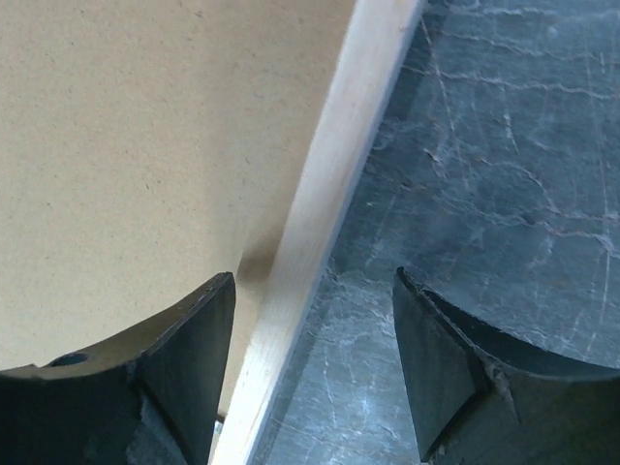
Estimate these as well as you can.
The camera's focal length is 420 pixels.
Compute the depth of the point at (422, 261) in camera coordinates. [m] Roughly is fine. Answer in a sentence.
In this image, the depth of the point at (422, 261) is roughly 0.15 metres.

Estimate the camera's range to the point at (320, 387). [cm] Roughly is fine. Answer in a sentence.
The point at (320, 387) is at a depth of 18 centimetres.

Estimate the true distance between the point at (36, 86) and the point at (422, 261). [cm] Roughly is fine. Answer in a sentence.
Going straight from the point at (36, 86) to the point at (422, 261) covers 15 centimetres.

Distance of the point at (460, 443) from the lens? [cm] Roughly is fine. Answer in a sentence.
Relative to the camera, the point at (460, 443) sits at a depth of 8 centimetres.

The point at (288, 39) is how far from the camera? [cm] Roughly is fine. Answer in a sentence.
The point at (288, 39) has a depth from the camera of 13 centimetres.

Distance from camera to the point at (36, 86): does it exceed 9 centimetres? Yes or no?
Yes.

